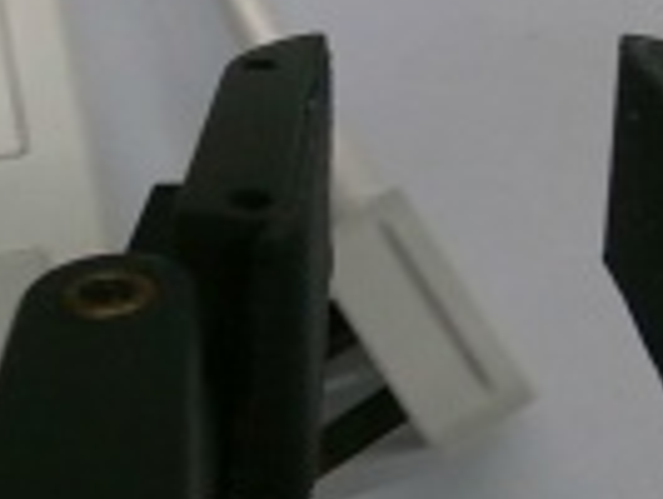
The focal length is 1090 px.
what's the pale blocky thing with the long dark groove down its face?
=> It looks like a white plug or connector on the end of a cable.
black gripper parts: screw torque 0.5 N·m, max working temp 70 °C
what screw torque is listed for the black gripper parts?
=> The listed screw torque is 0.5 N·m.
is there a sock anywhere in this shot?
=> No, there's no sock in view.
distance from camera to the plug at pixel (426, 331) (mm)?
=> 150 millimetres.
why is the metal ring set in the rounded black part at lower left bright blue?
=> It's not blue, it's brass-coloured.
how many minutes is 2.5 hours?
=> 150 minutes
Find the distance between the plug at pixel (426, 331) and the spot at pixel (301, 351). In mm, please.
=> 67 millimetres.
